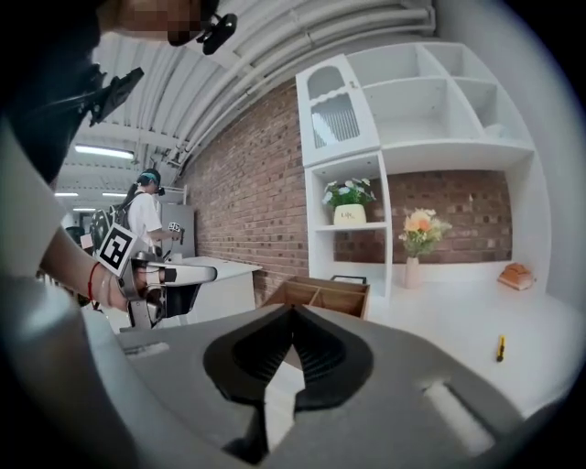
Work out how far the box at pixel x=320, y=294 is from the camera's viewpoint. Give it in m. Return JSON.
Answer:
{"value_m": 0.271}
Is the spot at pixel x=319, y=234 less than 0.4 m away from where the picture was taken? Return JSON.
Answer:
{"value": false}
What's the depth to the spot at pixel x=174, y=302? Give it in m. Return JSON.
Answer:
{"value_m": 0.173}
